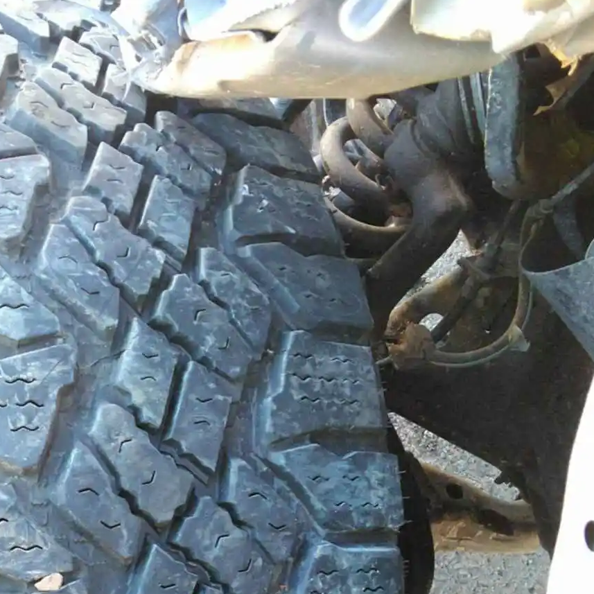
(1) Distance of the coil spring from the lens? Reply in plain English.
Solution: It's 1.3 m away.
